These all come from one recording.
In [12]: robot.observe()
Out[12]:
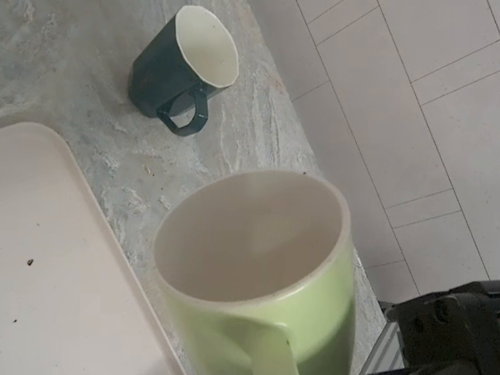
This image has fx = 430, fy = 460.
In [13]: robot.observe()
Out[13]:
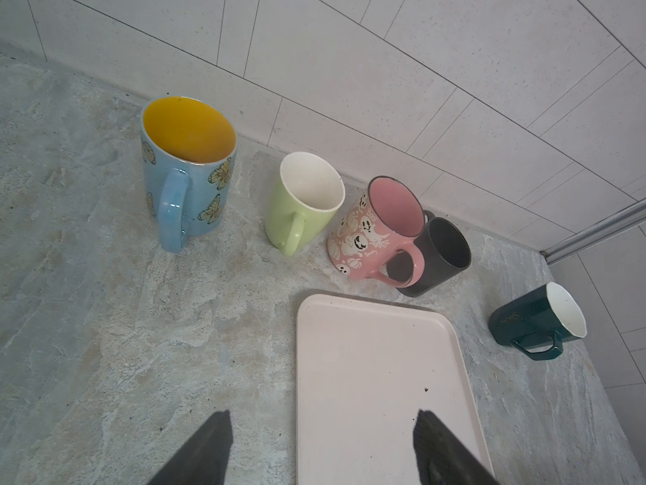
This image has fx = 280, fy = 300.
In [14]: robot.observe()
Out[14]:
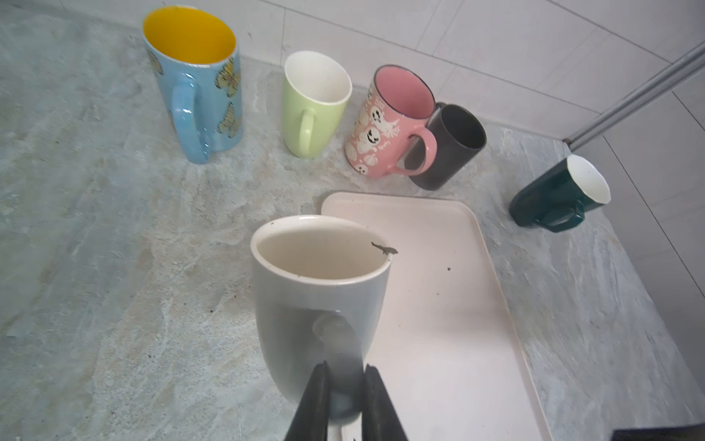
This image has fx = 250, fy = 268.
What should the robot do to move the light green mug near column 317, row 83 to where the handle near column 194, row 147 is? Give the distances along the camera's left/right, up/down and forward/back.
left 4.6 inches, down 4.1 inches, back 2.9 inches
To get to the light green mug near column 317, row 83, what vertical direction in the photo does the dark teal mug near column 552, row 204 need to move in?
up
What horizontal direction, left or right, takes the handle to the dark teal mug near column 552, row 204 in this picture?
right
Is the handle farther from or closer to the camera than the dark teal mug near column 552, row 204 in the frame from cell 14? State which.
closer
